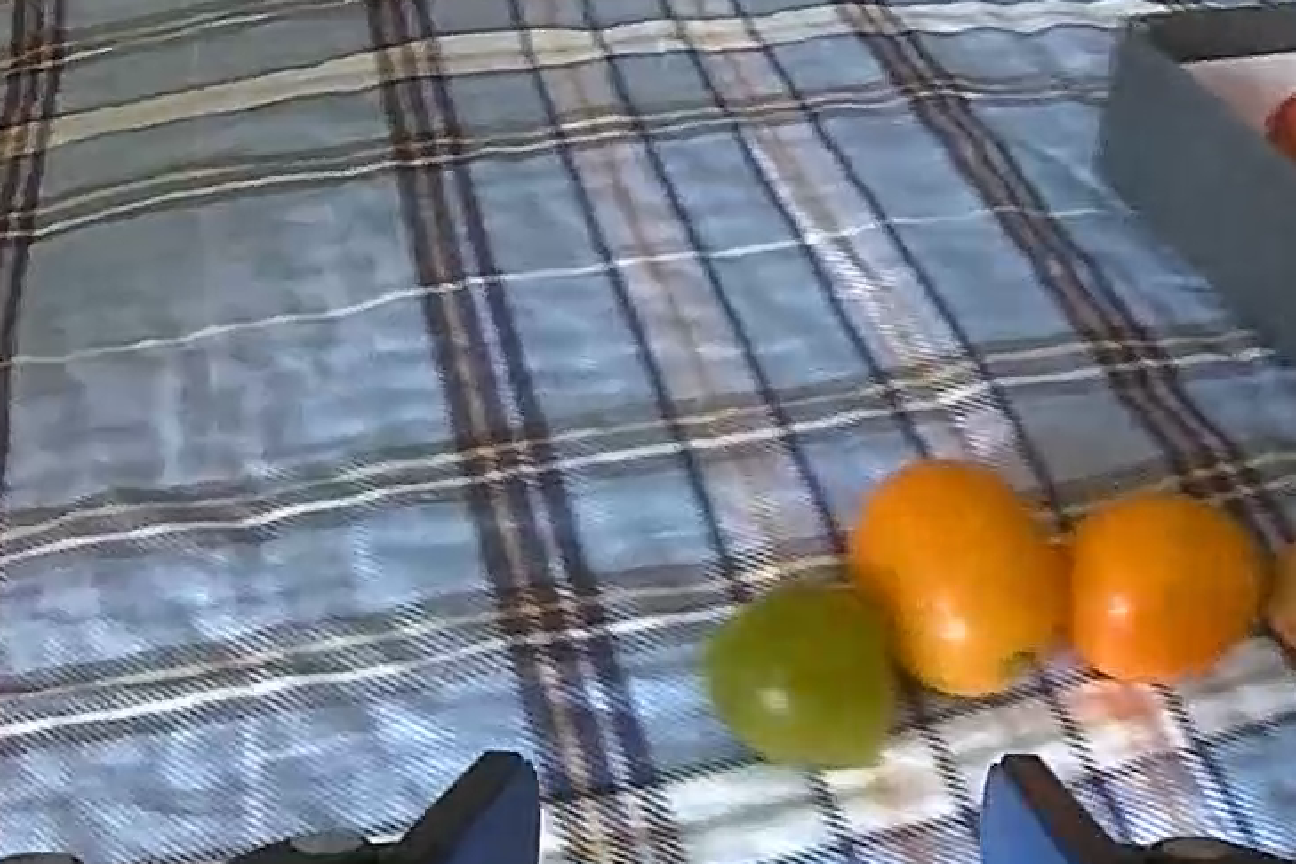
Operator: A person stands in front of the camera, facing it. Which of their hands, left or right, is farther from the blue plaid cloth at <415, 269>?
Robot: left
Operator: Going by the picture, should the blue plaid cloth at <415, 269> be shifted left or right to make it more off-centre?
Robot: left
